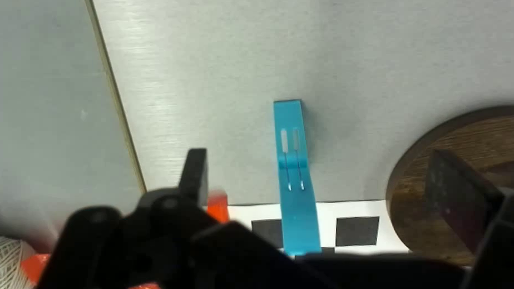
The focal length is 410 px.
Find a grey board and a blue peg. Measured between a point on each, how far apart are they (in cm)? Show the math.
Grey board: at (1, 86), depth ≈ 34.0 cm
Blue peg: at (294, 179), depth ≈ 28.4 cm
Difference across the image ≈ 24.6 cm
Depth difference = 34.0 - 28.4 = 5.6 cm
Straight-line distance = √(difference across the image² + depth difference²) = √(24.6² + 5.6²) = 25.2 cm
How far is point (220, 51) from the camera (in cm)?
30.5
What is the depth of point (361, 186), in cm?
35.9
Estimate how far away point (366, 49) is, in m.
0.297
